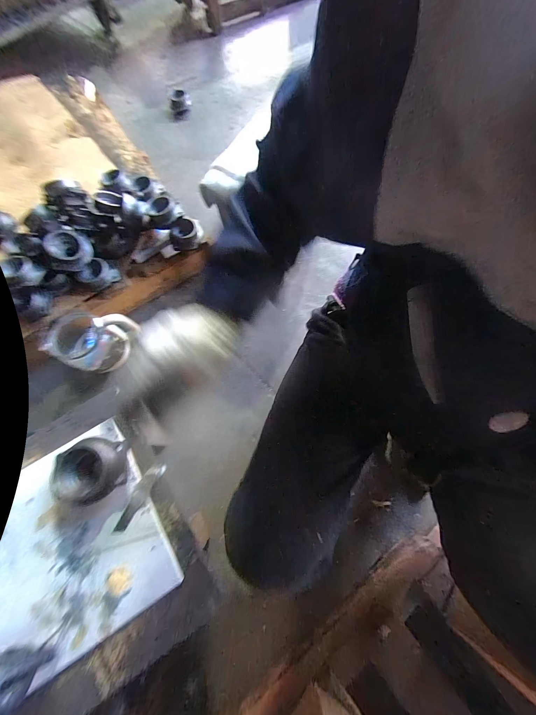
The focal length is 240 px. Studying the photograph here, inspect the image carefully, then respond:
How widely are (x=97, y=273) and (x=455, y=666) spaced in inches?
48.91

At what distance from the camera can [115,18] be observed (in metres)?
1.601

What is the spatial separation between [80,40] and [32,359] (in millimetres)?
2314

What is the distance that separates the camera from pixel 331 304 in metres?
0.369

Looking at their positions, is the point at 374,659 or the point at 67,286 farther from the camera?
the point at 67,286

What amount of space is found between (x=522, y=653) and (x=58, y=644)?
0.631m

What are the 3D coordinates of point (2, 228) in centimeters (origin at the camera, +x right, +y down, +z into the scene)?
(-87.4, -42.4, 80.4)

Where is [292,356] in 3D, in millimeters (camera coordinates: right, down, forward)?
(80, -3, 800)

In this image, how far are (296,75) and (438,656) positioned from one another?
2.998 ft

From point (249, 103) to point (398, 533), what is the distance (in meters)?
2.022

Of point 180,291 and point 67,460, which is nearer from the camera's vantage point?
point 67,460

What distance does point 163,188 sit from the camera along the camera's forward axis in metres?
0.866

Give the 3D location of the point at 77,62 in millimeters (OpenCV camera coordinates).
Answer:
(-1123, -1740, 1440)

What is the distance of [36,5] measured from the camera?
1410 mm

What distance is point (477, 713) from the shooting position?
44.6 cm

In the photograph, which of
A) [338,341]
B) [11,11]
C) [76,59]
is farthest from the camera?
[76,59]

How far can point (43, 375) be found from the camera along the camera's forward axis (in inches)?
29.72

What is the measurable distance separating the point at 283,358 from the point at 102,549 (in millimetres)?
597

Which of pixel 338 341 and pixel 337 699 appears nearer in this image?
pixel 338 341

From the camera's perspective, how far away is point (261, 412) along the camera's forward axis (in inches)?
28.92

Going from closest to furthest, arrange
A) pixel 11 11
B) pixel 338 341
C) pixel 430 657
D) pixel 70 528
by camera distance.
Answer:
pixel 338 341
pixel 70 528
pixel 430 657
pixel 11 11

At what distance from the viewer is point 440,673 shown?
46.9cm

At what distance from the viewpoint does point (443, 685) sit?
0.461m
